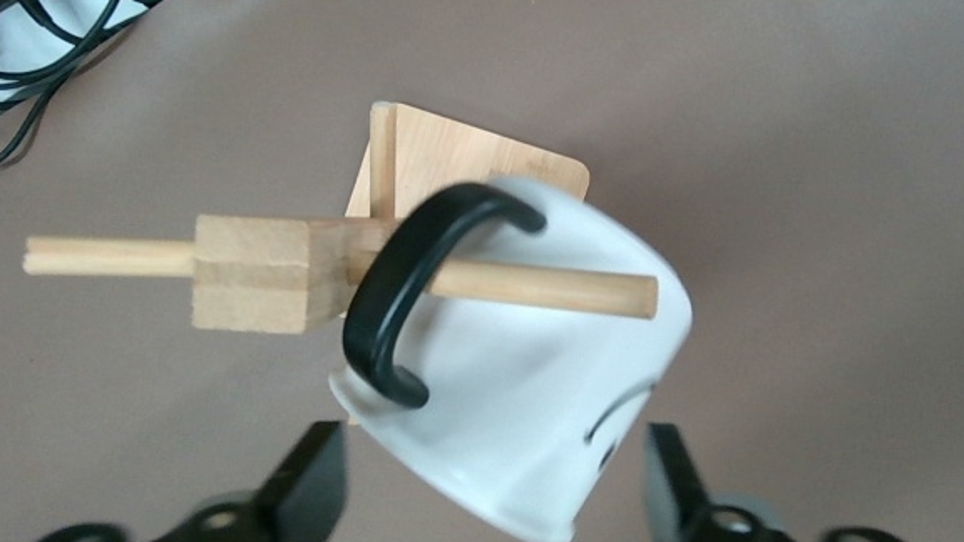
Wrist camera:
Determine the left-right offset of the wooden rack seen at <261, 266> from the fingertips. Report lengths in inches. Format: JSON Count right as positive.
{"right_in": -2}
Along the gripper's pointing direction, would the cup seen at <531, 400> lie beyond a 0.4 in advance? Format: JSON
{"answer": true}
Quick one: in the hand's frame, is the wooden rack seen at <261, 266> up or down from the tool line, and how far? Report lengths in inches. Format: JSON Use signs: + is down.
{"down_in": -2}
